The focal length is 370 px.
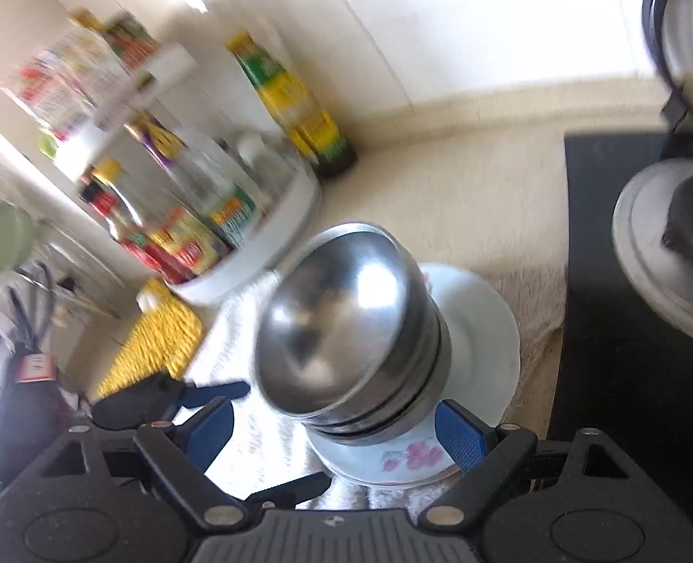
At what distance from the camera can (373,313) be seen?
197 mm

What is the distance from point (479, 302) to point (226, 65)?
1.773ft

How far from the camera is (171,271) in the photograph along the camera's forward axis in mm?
495

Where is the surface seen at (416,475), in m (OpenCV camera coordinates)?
(0.044, 0.116, 0.203)

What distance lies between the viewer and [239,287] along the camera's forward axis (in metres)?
0.49

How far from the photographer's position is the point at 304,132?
0.50m

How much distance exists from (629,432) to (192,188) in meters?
0.48

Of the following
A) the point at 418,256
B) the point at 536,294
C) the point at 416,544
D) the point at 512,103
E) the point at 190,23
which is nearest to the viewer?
the point at 416,544

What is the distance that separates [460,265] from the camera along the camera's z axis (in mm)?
333

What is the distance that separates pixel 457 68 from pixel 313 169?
0.865 ft

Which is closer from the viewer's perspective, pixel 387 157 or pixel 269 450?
pixel 269 450

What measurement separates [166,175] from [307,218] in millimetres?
200

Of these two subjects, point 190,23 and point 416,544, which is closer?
point 416,544

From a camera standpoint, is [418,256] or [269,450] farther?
[418,256]

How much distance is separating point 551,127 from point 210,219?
1.429ft

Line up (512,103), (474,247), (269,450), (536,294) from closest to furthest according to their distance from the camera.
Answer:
(536,294) → (269,450) → (474,247) → (512,103)

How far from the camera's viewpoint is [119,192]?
389 mm

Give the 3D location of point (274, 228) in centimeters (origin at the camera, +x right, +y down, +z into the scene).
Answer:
(-9.2, -6.9, 47.6)

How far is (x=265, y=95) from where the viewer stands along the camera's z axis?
46.3cm

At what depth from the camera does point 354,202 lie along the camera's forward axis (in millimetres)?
494

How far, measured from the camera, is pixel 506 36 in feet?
1.15

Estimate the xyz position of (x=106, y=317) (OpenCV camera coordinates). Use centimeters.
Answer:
(-49.4, 6.4, 65.8)

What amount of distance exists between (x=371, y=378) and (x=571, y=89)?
0.44 metres
